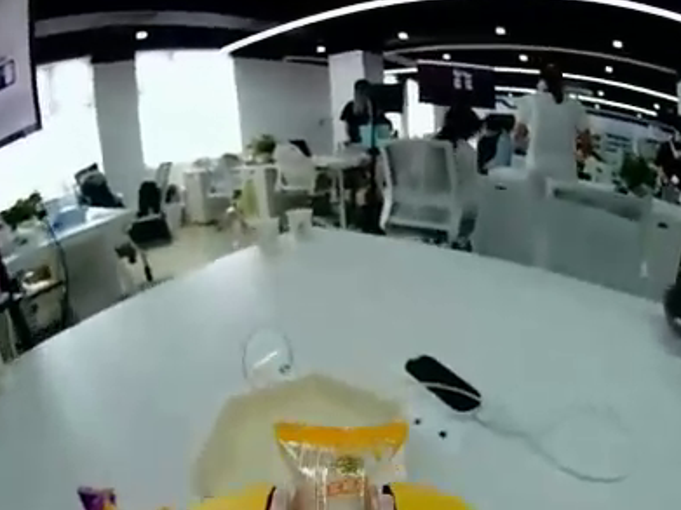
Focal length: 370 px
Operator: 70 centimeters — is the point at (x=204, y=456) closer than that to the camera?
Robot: Yep.
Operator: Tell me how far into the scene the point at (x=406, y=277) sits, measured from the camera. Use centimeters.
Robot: 77.3 centimeters.
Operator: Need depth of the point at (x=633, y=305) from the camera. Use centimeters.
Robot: 61.5 centimeters.
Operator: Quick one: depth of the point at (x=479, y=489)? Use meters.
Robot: 0.280 meters.
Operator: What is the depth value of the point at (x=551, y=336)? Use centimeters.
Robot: 52.7 centimeters.
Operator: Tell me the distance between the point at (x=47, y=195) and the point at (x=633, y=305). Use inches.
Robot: 202.2 inches.
